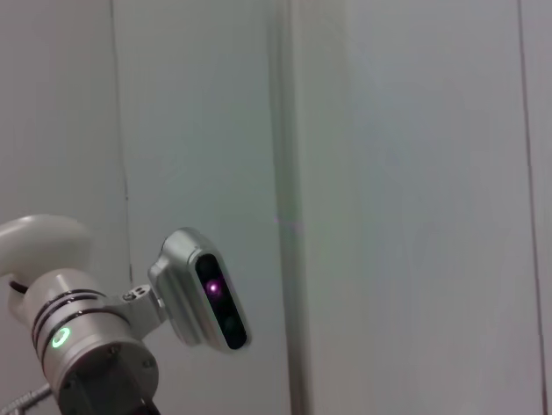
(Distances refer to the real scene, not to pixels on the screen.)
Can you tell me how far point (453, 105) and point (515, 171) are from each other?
0.354 ft

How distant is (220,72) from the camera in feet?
3.729

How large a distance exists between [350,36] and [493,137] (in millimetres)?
336

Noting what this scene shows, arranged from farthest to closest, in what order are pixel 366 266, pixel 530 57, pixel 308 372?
pixel 308 372 → pixel 366 266 → pixel 530 57

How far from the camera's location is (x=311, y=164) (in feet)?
3.070

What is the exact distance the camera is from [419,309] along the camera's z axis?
616 mm

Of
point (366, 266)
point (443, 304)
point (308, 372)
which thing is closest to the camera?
point (443, 304)

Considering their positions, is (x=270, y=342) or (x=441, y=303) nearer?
(x=441, y=303)

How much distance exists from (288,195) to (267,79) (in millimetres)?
260

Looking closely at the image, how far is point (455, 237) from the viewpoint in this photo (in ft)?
1.786

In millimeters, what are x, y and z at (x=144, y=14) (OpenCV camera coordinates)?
(-276, -404, 1128)

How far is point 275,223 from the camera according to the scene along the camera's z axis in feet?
3.786

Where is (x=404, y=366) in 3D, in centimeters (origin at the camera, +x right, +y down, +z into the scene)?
(15.8, 19.6, 65.8)

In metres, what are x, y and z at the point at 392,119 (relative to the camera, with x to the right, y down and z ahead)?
(0.142, -0.108, 0.649)

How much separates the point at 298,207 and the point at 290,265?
5.40 inches

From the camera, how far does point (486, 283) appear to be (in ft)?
1.650

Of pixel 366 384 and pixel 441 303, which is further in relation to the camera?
pixel 366 384

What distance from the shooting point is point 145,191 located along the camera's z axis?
3.757 feet

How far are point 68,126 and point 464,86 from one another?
2.900 ft

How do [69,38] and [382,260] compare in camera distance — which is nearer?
[382,260]

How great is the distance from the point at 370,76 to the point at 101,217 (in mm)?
714

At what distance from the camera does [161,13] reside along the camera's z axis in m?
1.129

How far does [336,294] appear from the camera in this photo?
0.856 metres
